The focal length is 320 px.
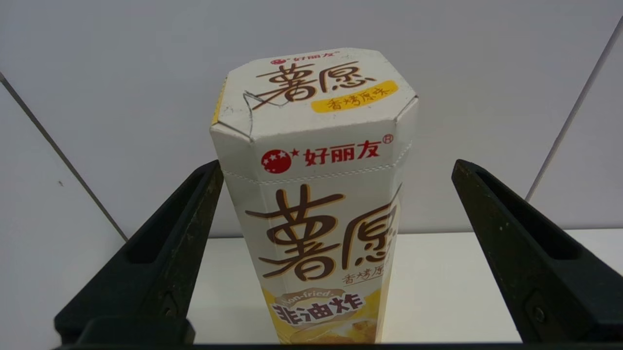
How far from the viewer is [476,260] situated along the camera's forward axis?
28.8 centimetres

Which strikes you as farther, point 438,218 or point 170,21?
point 438,218

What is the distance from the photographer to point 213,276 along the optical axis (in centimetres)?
30.3

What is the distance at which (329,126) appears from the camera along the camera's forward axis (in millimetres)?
80

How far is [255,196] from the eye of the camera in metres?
0.094

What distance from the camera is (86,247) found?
300 mm

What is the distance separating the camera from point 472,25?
0.605 ft

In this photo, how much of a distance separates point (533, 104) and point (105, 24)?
0.947 feet

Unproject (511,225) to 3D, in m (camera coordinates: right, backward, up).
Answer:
(0.056, -0.087, -0.014)

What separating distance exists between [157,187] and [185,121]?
8.8cm

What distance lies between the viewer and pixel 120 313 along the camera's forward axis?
6.2 cm

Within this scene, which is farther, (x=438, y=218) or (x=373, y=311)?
(x=438, y=218)

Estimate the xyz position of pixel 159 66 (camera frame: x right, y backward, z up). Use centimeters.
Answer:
(-10.4, -21.3, 7.6)

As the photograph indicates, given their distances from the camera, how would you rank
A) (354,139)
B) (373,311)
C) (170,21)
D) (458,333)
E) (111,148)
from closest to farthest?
(354,139) < (373,311) < (170,21) < (458,333) < (111,148)

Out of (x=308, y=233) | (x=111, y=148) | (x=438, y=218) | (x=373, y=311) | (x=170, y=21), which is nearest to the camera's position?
(x=308, y=233)

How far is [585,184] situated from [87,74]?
39.7cm

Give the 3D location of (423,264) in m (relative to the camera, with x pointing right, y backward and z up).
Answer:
(0.104, -0.289, -0.081)

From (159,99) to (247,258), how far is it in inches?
6.66

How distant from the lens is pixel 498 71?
0.202 meters

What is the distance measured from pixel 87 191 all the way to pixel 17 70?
125mm

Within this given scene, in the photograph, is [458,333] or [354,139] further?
[458,333]

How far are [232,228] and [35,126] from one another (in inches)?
7.36

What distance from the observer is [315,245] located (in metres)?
0.110
